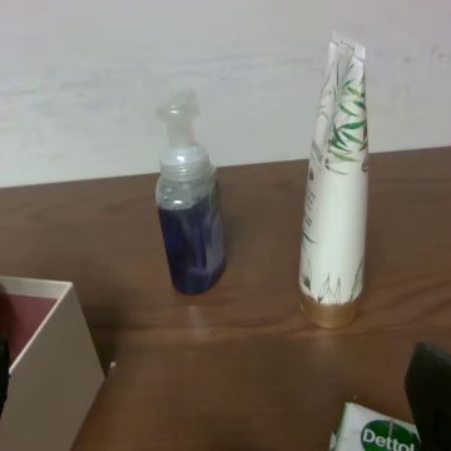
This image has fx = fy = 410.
Query: If the small green-and-white Dettol packet located at (372, 431) and the bottle located at (188, 196) exchange spots in this image, where does the bottle located at (188, 196) sit relative to the small green-and-white Dettol packet located at (372, 431), left or right?
Result: right
Query: Asked to hand over the left-hand one of the two as seen in the picture, which would you give, the small green-and-white Dettol packet located at (372, 431) or the bottle located at (188, 196)?
Result: the bottle
Query: Does a band rising from the image's bottom edge touch the bottle located at (188, 196) before it touches the small green-and-white Dettol packet located at (372, 431)?
Result: no
